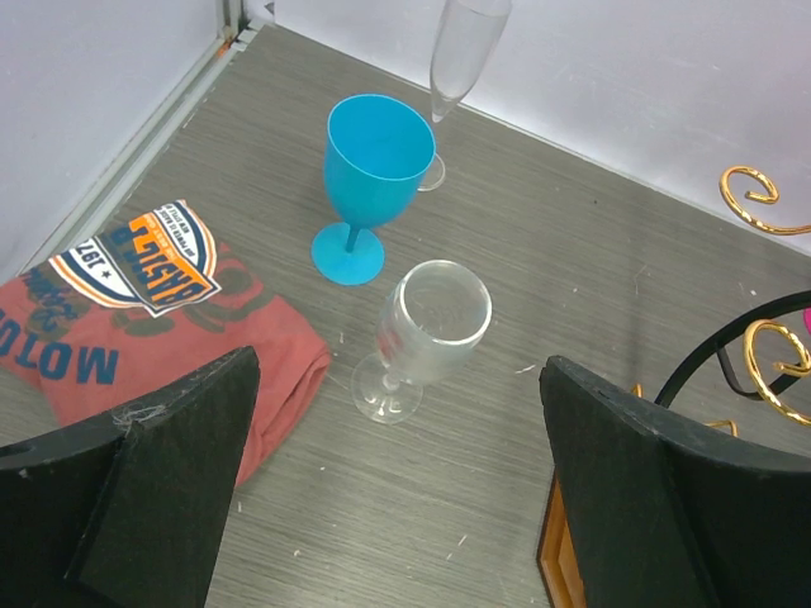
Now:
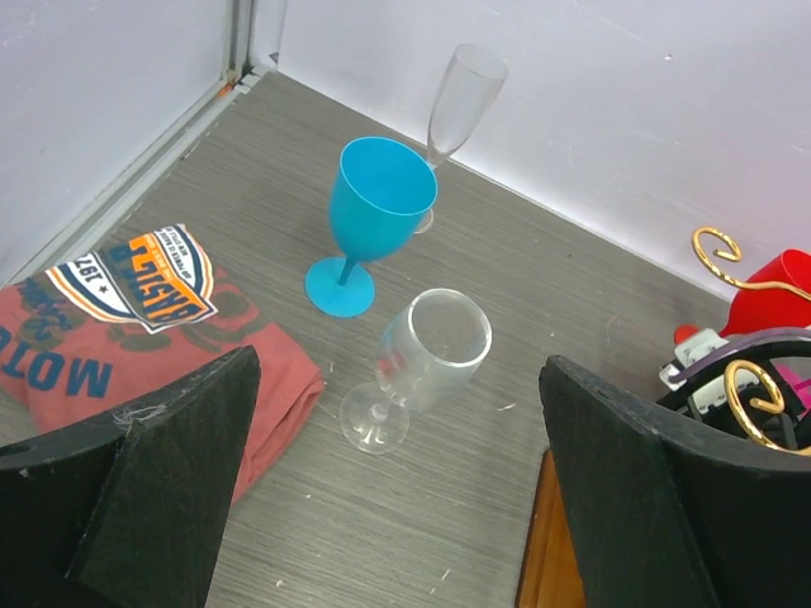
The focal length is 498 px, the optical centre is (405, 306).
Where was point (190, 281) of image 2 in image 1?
[193, 259]
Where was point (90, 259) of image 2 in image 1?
[91, 244]
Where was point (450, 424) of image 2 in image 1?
[465, 390]
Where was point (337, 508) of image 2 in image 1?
[351, 479]
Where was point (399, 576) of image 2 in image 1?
[415, 543]
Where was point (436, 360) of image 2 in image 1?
[431, 339]
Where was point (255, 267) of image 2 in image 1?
[260, 239]
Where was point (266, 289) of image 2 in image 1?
[272, 261]
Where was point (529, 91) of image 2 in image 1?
[544, 23]
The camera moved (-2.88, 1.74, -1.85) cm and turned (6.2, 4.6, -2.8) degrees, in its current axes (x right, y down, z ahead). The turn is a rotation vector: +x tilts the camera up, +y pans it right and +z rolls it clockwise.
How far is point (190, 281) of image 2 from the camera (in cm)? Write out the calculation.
Same point in image 1: (193, 259)
Lens distortion: small
With the camera's turn undone = (193, 259) rotated by (-6.2, -4.6, 2.8) degrees = (147, 301)
Shift in x = 147 - 190 = -43 px
Pixels from centre = 147 - 405 = -258 px
Depth = (focal length × move right - pixels from centre × move ahead) / shift = (498 × (-2.88) - (-258) × (-1.85)) / (-43) = (-1434.24 - 477.3) / (-43) = -1911.54 / (-43) = 44.5 cm
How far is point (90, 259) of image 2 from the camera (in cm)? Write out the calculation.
Same point in image 1: (91, 244)
Lens distortion: small
With the camera's turn undone = (91, 244) rotated by (-6.2, -4.6, 2.8) degrees = (38, 279)
Shift in x = 38 - 90 = -52 px
Pixels from centre = 38 - 405 = -367 px
Depth = (focal length × move right - pixels from centre × move ahead) / shift = (498 × (-2.88) - (-367) × (-1.85)) / (-52) = (-1434.24 - 678.95) / (-52) = -2113.19 / (-52) = 40.6 cm
